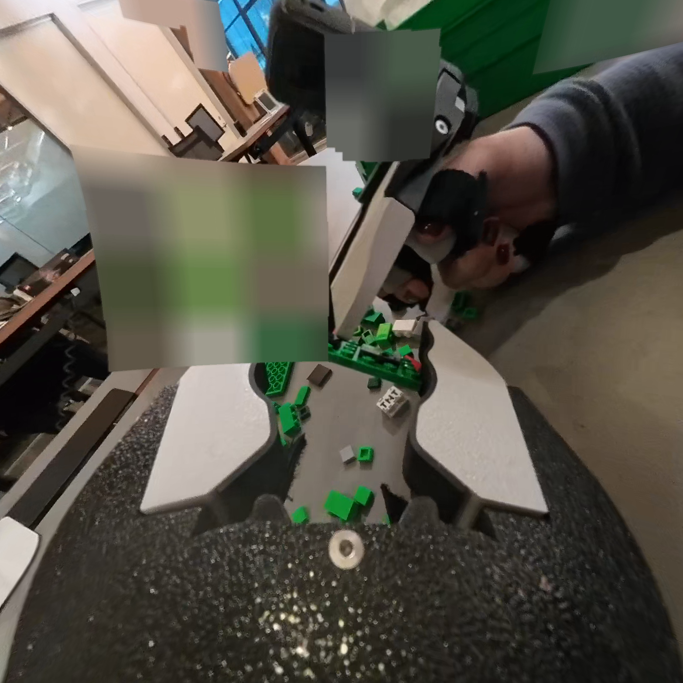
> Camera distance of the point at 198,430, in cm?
Depth: 7.5 cm.
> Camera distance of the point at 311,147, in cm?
Depth: 297.1 cm.
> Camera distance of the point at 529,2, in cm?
Depth: 28.5 cm.
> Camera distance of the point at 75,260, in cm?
Depth: 154.5 cm.
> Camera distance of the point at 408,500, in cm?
Depth: 14.7 cm.
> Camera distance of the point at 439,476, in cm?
Depth: 6.6 cm.
